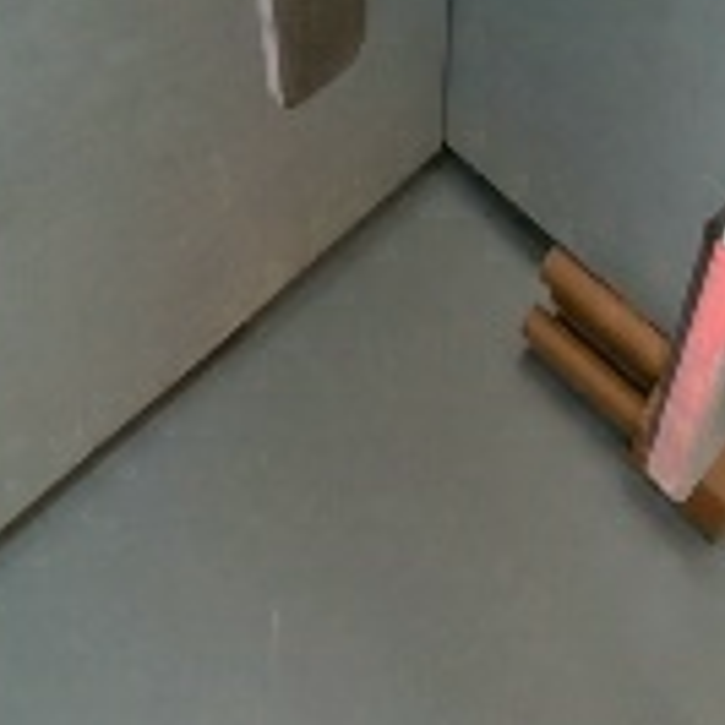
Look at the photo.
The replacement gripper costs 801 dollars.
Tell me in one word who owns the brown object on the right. Unknown
i need the depth for the spot at pixel (253, 367)
Roughly is fine. It's 0.36 m away.
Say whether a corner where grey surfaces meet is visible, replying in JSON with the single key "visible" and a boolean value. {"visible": true}
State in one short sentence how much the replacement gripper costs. The replacement gripper costs 801 dollars.
depth check: the spot at pixel (215, 645) beyond the spot at pixel (215, 340)? No.
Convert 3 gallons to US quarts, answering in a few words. 12 US quarts
Give me the range from the camera to the spot at pixel (520, 95). Roughly is fine. 0.39 m from the camera.
depth of the wall at (580, 133)
Roughly is fine. I'd estimate 0.37 m.
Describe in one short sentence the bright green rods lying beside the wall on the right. The rods beside the wall on the right are brown, not green.
